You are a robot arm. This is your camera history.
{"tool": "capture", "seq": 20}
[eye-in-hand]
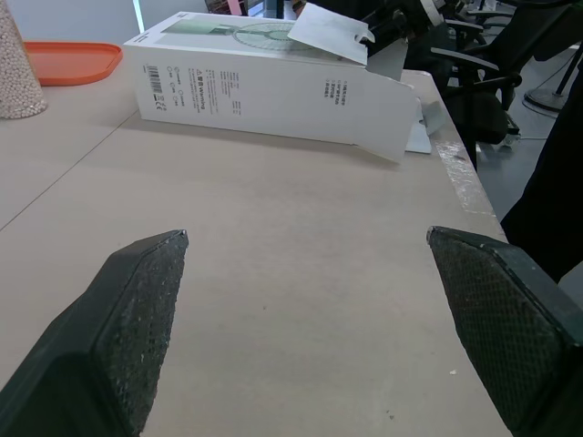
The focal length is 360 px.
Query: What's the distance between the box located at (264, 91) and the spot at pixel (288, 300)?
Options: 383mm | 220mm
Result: 220mm
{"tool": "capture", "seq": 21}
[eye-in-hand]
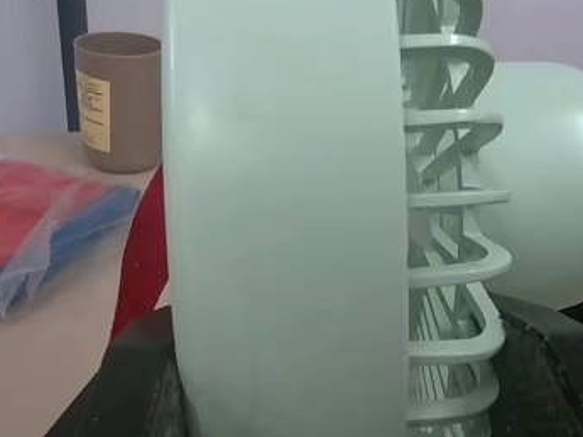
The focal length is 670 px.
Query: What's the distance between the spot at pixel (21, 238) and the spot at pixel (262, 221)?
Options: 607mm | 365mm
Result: 365mm
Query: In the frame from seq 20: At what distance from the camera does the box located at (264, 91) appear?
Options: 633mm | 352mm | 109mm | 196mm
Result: 352mm
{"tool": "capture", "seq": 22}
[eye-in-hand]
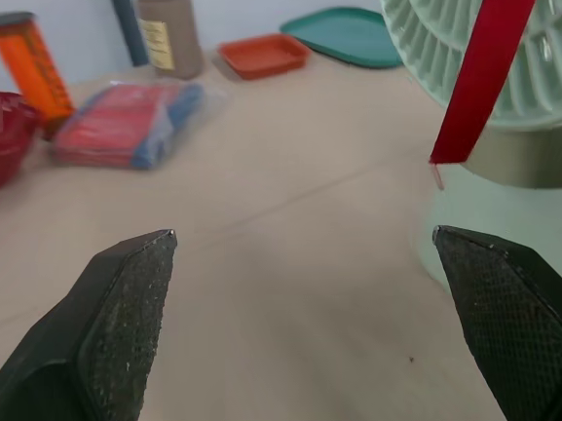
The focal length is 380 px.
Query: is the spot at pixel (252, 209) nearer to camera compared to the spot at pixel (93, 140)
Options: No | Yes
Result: Yes
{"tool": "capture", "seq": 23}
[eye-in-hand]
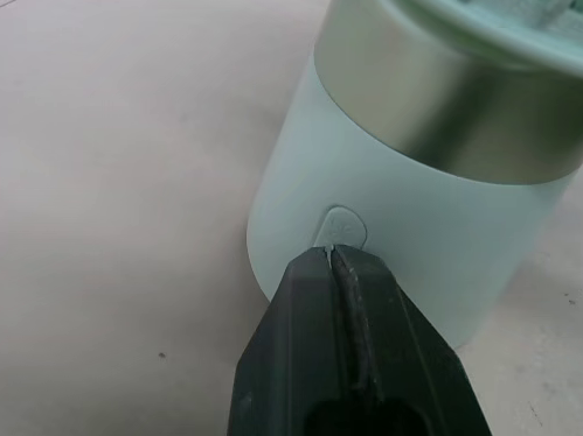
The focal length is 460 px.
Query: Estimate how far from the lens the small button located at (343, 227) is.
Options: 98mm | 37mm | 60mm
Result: 98mm
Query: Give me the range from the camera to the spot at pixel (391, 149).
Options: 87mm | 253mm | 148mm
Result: 87mm
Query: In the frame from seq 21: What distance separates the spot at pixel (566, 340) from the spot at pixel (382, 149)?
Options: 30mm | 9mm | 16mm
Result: 30mm
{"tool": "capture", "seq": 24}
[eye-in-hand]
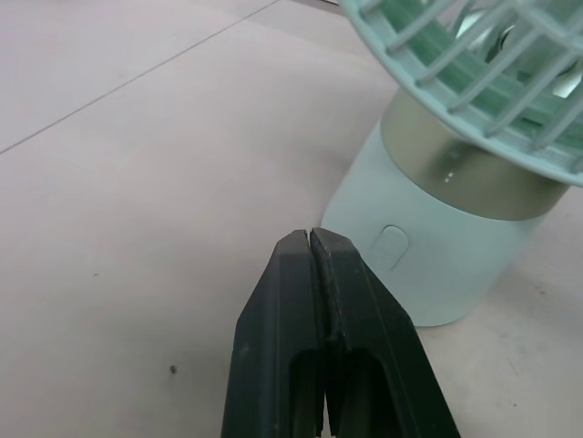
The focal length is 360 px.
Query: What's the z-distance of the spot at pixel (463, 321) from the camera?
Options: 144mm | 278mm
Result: 144mm
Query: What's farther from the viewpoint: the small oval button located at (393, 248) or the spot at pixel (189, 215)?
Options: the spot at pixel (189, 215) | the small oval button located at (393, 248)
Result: the spot at pixel (189, 215)
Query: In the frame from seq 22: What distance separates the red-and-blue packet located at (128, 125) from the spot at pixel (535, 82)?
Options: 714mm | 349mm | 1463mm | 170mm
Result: 349mm
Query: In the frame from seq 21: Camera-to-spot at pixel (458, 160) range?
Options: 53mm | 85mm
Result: 85mm
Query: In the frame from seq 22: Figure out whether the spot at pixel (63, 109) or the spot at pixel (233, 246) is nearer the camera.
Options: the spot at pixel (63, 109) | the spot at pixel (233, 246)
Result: the spot at pixel (233, 246)
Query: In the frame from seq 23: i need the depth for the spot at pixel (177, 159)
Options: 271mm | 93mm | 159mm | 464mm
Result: 159mm
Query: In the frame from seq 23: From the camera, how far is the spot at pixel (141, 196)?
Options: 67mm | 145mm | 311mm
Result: 145mm
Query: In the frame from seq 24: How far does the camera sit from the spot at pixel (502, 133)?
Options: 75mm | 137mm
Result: 75mm
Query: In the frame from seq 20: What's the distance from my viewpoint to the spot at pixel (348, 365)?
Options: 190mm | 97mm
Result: 190mm
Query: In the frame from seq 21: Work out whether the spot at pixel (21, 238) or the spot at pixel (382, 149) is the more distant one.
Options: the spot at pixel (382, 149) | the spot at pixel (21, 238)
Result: the spot at pixel (21, 238)
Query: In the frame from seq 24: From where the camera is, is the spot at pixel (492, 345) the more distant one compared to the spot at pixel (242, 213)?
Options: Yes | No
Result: No
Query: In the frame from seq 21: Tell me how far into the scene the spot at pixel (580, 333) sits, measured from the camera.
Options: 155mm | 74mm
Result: 74mm
